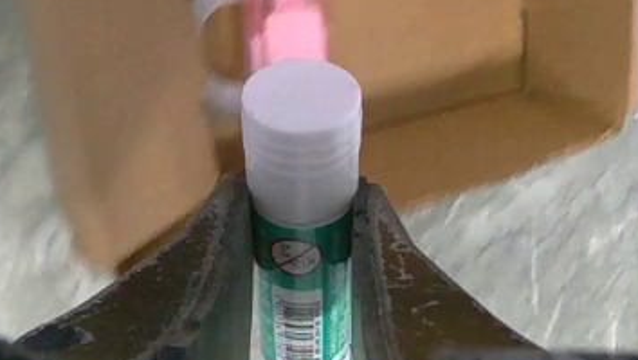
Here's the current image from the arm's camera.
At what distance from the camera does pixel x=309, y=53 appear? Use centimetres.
~22.6 centimetres.
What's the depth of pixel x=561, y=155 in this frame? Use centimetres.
~25.4 centimetres.
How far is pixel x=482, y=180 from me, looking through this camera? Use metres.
~0.244 metres.
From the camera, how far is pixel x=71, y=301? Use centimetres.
~24.0 centimetres.
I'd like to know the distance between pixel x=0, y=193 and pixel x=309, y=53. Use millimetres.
~96 millimetres.
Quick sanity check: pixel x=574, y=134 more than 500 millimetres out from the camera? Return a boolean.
False
